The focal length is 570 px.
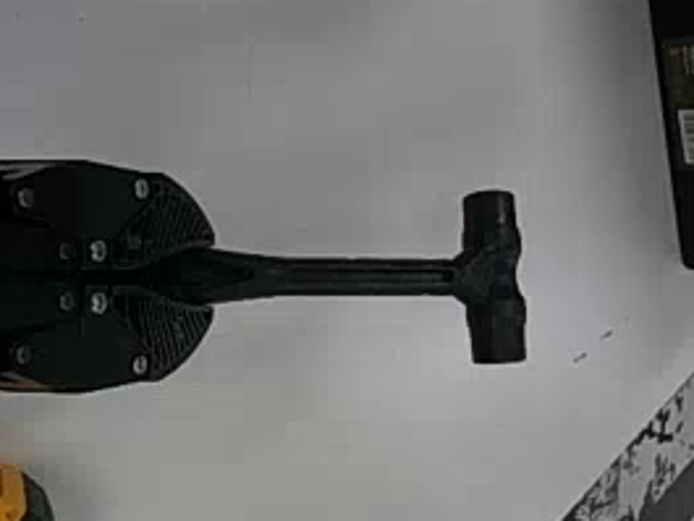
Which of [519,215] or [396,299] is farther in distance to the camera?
[519,215]

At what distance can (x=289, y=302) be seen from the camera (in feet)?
1.037

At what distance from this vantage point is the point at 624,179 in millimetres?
449

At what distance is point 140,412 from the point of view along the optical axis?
11.23 inches

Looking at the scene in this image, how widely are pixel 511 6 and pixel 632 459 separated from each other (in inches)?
82.18

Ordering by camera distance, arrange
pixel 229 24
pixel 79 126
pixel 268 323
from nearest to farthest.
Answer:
pixel 79 126
pixel 229 24
pixel 268 323

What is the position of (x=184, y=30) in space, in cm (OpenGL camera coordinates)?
(-7.3, 10.4, -26.4)

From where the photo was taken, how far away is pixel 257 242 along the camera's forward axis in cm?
30.0

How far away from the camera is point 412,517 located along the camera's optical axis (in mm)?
395

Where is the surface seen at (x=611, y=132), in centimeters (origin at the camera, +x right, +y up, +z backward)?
(20.6, 10.0, -43.0)

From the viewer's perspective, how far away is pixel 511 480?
17.56 inches

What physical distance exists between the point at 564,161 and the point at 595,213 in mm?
59

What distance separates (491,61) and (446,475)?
287 millimetres

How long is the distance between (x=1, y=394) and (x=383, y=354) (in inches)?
7.87

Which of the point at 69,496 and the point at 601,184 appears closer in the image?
the point at 69,496

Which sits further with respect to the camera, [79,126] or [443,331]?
[443,331]

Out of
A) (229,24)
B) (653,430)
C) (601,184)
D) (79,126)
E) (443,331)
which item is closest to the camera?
(79,126)

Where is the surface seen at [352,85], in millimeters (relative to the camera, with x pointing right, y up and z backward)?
(3, 95, -312)

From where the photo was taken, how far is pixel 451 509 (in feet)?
1.362

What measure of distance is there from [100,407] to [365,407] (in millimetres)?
153

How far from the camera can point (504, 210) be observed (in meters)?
0.216

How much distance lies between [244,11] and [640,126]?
13.16 inches

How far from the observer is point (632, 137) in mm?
444
